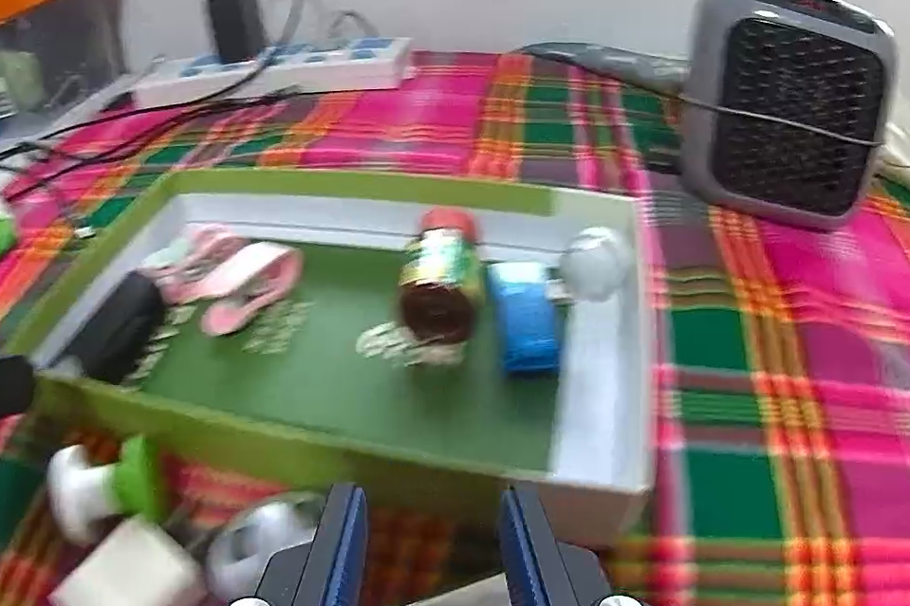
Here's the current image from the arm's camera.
In the camera's view, should the gripper head left or right to get from the red cap at pixel (450, 222) to the white cube at pixel (129, 586)?
Answer: Left.
Which thirds line would the white cube at pixel (129, 586) have to cross the centre of the frame to reach: left or right?
Answer: Right.
If someone denied that the white cube at pixel (129, 586) is farther from the camera than the red cap at pixel (450, 222), would they be right or wrong?
Answer: Right.
If the camera's far clipping plane were pulled steadily inward, which of the red cap at pixel (450, 222) or the white cube at pixel (129, 586) would get clipped first?
Answer: The red cap.
In top-left-origin pixel coordinates, would checking whether the y of the white cube at pixel (129, 586) is below the y of the white-and-green knob numerically return true?
Answer: No.
Sharing only one half of the picture, right or left, which half would mostly leave out the white-and-green knob?
Answer: Right.
